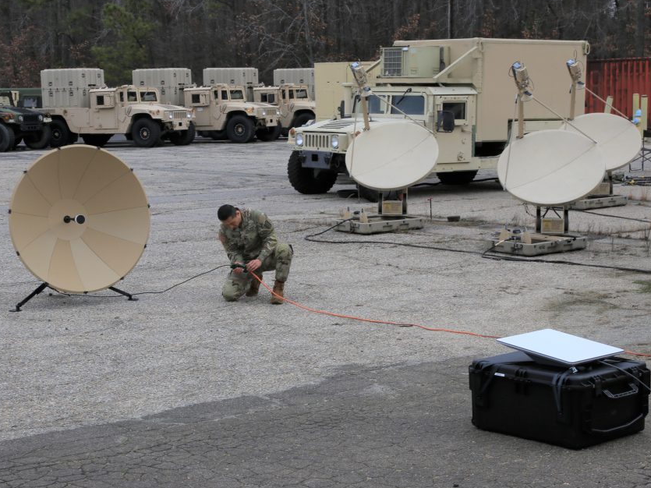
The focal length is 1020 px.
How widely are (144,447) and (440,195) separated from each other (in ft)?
45.4

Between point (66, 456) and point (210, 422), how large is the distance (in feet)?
3.10

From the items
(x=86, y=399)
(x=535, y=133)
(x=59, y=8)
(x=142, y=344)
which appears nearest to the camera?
(x=86, y=399)

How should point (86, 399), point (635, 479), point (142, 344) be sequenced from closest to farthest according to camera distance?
1. point (635, 479)
2. point (86, 399)
3. point (142, 344)

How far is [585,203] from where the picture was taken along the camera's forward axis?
16.8 metres

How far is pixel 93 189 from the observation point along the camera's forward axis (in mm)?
10334

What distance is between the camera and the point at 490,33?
5242 centimetres

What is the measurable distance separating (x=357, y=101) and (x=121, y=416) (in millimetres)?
13138

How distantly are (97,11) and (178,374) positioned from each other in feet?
186

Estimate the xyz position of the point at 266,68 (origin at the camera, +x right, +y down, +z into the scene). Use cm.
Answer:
(-321, -948, 5495)

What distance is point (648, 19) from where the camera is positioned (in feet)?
161

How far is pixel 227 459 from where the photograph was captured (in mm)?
5682

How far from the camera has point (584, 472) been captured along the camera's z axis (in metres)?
5.37

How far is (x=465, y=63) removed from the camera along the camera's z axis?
18877 millimetres

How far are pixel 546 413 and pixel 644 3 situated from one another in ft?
148

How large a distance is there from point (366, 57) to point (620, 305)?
4746 cm

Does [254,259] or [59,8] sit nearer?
[254,259]

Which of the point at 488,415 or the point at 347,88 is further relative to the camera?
the point at 347,88

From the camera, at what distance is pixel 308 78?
42.4 metres

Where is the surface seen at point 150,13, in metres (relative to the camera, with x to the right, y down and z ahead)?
(-10.14, -13.38, 58.97)

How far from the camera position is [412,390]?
697cm

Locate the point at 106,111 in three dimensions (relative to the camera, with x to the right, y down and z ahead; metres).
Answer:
(-7.27, -4.41, 33.74)

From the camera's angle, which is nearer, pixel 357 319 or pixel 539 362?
pixel 539 362
